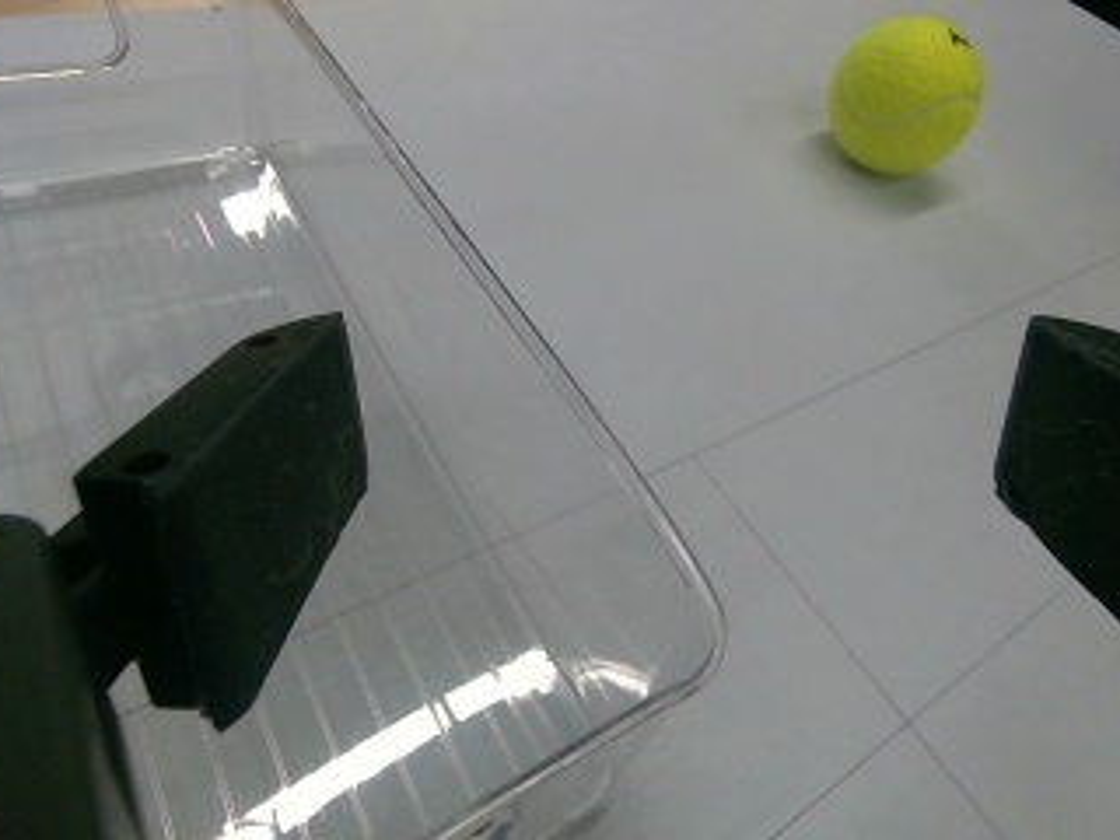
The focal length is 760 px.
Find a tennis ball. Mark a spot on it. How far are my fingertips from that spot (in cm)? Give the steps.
Where the fingertips would meet: at (666, 386), depth ≈ 10.8 cm
Tennis ball: at (908, 75), depth ≈ 31.3 cm
Forward = object depth - fingertip depth = 31.3 - 10.8 = 20.5 cm
Right of the fingertips ≈ 10.9 cm
Down from the fingertips ≈ -13.8 cm
Distance = sqrt(forward^2 + right^2 + down^2) = sqrt(20.5^2 + 10.9^2 + (-13.8)^2) = 27.0 cm
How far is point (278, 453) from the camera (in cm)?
8.0
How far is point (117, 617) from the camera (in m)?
0.067
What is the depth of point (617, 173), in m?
0.309
